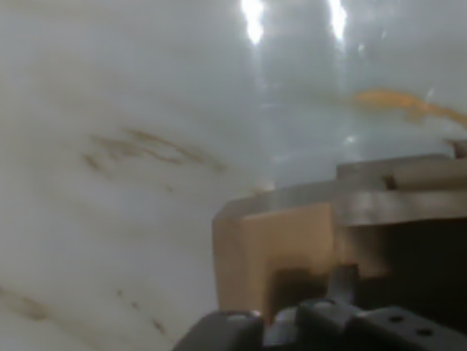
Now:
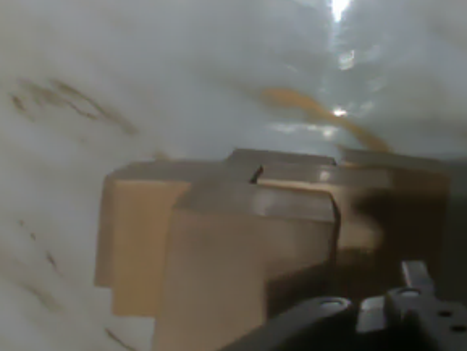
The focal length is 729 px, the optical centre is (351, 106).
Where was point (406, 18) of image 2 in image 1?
out of view
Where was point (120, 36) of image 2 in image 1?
[188, 67]
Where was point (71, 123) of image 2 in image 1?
[153, 173]
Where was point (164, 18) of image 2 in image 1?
[231, 38]
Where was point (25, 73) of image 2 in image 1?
[92, 128]
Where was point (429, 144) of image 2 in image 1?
out of view
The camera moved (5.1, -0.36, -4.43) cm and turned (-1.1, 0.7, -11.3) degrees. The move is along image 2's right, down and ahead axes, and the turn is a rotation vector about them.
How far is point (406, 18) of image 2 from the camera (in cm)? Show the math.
In image 1: out of view, so can't triangulate
Depth by eye ≈ 42.9 cm
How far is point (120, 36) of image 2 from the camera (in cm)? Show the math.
In image 1: (188, 67)
Lens distortion: small
Corrected for the turn = (188, 67) rotated by (1.1, -0.7, 11.3) degrees = (191, 21)
Disparity in x = 191 - 120 = 71 px
Pixels from centre = 191 - 351 = -160 px
Depth = (focal length * move right - pixels from centre * move ahead) / disparity = (729 * 5.1 - (-160) * (-4.43)) / 71 = (3717.9 - 708.8) / 71 = 3009.1 / 71 = 42.4 cm
